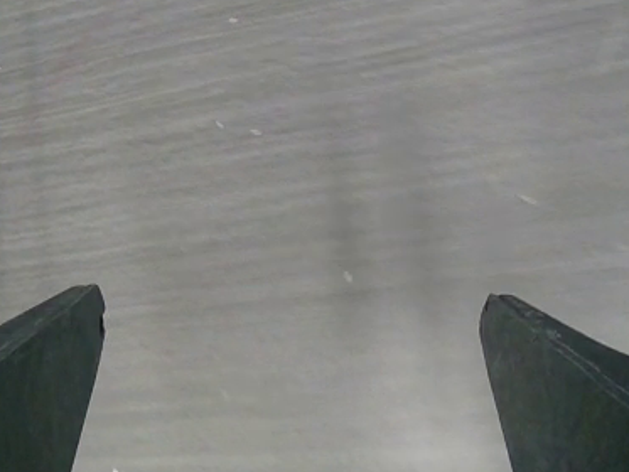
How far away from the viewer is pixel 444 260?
325 mm

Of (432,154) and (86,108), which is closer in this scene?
(432,154)

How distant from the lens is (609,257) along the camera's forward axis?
12.04 inches

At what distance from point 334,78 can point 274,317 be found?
128mm

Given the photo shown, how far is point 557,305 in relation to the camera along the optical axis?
311mm

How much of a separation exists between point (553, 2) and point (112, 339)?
0.29m

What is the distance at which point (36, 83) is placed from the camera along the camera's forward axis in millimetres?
389

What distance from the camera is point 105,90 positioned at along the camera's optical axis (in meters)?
0.38

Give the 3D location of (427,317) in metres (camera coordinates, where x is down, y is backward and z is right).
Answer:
(0.040, -0.326, 0.055)

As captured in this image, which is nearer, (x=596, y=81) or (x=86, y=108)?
(x=596, y=81)

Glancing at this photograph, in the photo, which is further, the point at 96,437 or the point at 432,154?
the point at 96,437

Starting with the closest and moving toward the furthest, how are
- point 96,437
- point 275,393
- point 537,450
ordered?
point 537,450
point 275,393
point 96,437

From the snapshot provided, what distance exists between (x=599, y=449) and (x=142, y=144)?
1.047 ft

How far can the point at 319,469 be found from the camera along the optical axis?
336 mm

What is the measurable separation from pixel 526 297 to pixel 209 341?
0.538ft

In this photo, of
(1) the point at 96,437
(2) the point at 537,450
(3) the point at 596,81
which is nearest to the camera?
(2) the point at 537,450

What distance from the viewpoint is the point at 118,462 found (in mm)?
365

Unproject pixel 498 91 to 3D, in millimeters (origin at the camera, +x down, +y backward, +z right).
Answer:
(-70, -321, 89)

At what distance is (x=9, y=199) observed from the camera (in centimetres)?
39.1

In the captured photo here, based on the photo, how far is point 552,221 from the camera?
31.3 centimetres

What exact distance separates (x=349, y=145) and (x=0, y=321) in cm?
23.2

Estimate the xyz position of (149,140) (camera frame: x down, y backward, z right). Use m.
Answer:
(-0.054, -0.368, -0.093)

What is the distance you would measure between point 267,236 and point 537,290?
0.14 metres
